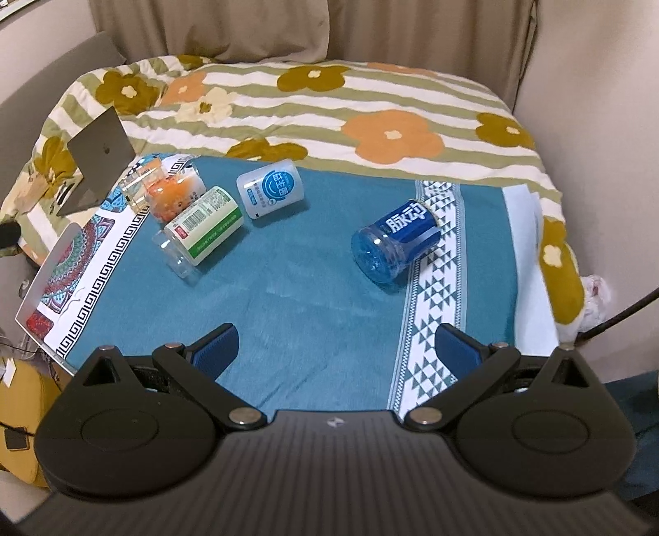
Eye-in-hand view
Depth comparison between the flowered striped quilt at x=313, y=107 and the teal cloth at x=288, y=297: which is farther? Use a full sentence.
Comparing the teal cloth at x=288, y=297 and the flowered striped quilt at x=313, y=107, the more distant object is the flowered striped quilt.

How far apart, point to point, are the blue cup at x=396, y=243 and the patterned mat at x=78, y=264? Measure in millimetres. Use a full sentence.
A string stretched from the blue cup at x=396, y=243 to the patterned mat at x=78, y=264 would measure 467 mm.

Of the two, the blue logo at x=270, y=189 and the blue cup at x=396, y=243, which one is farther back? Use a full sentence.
Ranking the blue logo at x=270, y=189 and the blue cup at x=396, y=243 by depth, the farther comes out as the blue logo.

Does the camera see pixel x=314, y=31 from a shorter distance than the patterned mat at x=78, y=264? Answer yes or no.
no

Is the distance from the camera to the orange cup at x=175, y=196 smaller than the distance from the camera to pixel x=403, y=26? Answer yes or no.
yes

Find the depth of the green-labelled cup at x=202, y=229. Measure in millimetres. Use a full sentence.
From the lens, the green-labelled cup at x=202, y=229 is about 325 mm away.

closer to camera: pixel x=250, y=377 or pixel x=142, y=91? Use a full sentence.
Comparing pixel x=250, y=377 and pixel x=142, y=91, the smaller distance from the camera belongs to pixel x=250, y=377.

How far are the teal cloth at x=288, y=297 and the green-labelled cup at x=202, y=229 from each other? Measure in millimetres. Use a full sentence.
The distance from the teal cloth at x=288, y=297 to the green-labelled cup at x=202, y=229 is 125 mm.

